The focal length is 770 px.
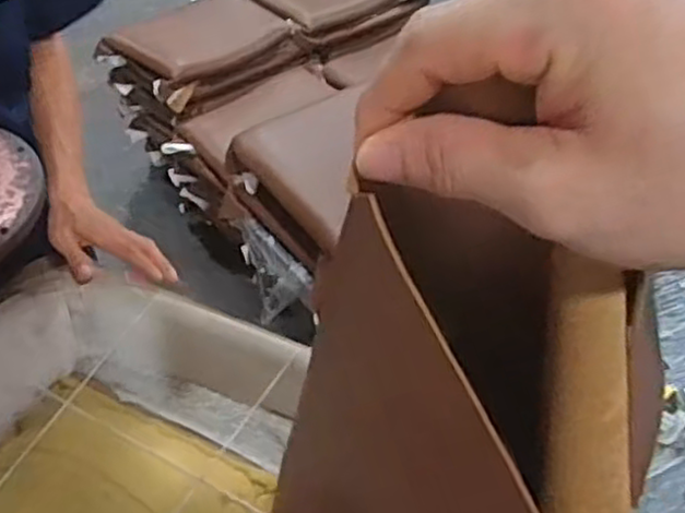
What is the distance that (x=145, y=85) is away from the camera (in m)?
2.370

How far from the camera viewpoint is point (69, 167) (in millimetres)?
925

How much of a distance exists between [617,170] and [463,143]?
0.045 metres

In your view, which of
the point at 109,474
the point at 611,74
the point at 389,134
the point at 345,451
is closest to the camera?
the point at 611,74

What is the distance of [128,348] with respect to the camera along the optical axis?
0.864 meters

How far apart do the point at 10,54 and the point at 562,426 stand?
776mm

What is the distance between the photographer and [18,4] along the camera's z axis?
0.820m

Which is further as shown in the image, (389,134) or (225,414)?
(225,414)

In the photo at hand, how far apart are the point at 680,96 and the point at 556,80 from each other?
0.030 m

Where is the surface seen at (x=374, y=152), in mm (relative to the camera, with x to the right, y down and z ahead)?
(10, -34, 254)

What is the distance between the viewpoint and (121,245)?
0.885 metres

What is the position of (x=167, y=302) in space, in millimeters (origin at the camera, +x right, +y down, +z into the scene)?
(-201, 53, 861)

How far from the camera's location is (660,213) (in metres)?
0.216

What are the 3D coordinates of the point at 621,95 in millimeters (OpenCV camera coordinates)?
(70, -41, 206)

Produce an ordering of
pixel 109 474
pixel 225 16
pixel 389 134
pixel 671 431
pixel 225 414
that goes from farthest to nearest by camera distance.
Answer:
pixel 225 16 > pixel 671 431 > pixel 225 414 > pixel 109 474 > pixel 389 134

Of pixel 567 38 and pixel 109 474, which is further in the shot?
pixel 109 474

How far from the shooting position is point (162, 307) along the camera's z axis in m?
0.858

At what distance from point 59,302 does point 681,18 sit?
79.3 centimetres

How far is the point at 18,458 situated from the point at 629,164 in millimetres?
695

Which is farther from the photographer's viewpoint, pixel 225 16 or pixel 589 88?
pixel 225 16

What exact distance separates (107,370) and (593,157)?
0.752m

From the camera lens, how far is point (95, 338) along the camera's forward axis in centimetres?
88.0

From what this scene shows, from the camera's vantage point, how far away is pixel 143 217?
8.537 feet
